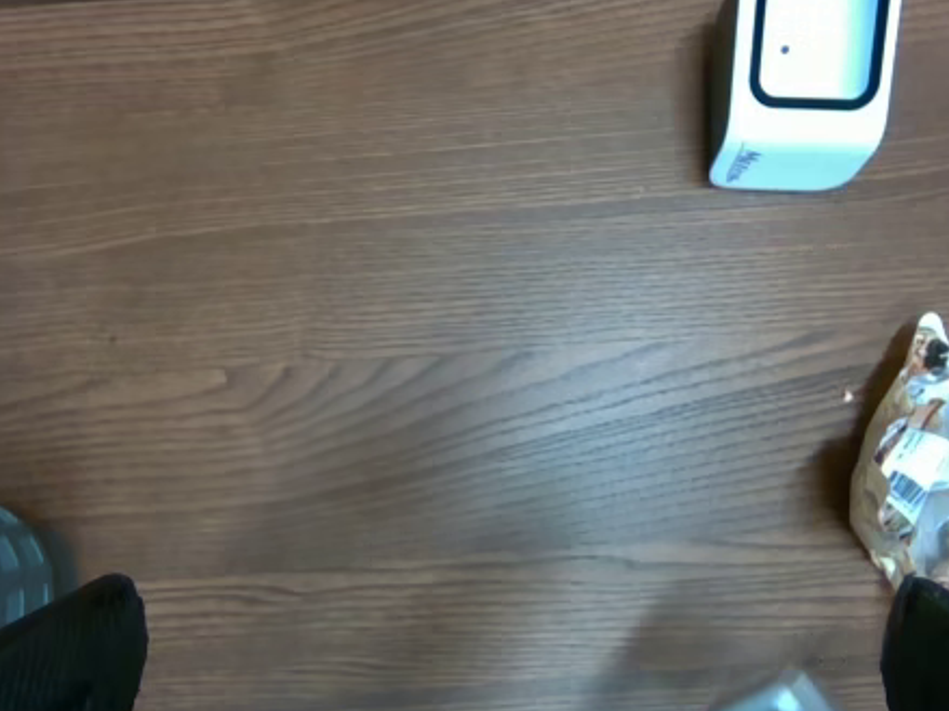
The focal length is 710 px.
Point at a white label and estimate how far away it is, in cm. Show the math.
Pixel: (921, 467)
Edges: (891, 491), (948, 441)
Span in the image = sqrt((948 - 891)^2 + (491 - 441)^2) = 76 px
Actual span: about 4.3 cm
Distance from the camera = focal length * actual span / span in the image = 710 * 4.3 / 76 = 40.2 cm
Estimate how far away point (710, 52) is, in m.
0.46
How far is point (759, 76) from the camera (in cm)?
38.4
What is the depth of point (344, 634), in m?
0.41
